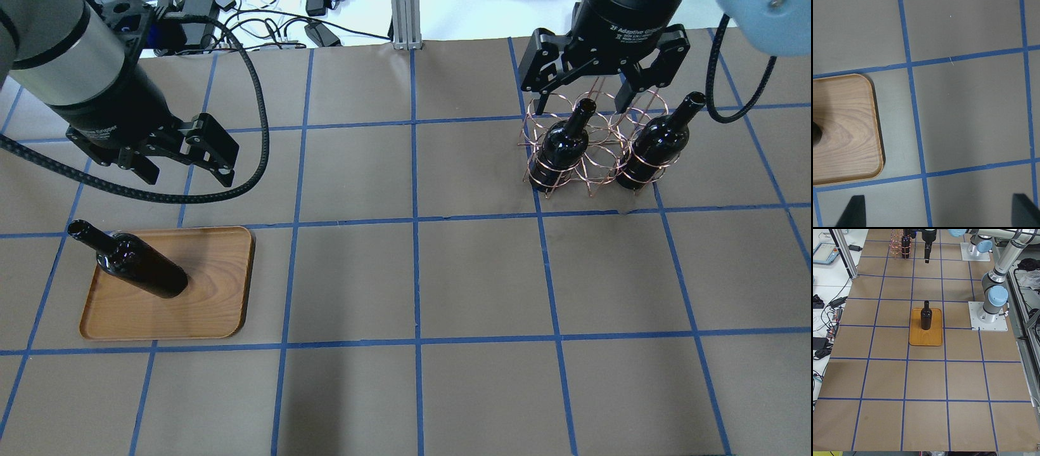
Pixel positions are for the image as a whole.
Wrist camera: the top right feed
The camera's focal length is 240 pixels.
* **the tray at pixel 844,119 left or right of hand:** left
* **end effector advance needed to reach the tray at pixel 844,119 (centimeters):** 35.0
